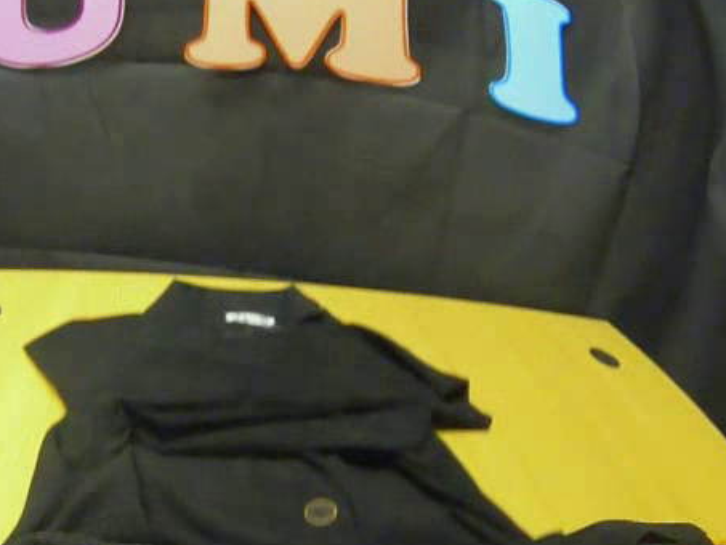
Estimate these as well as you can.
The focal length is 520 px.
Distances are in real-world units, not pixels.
Between point (451, 531) and point (419, 220), how far is it?
56.7 cm.
Is distance camera to point (93, 499) smaller than 46 cm?
Yes.
For the log: distance between point (278, 39) and point (93, 499)?
70.2 cm.
From where this photo was taken, how far away is point (278, 39)?
67.7 cm.
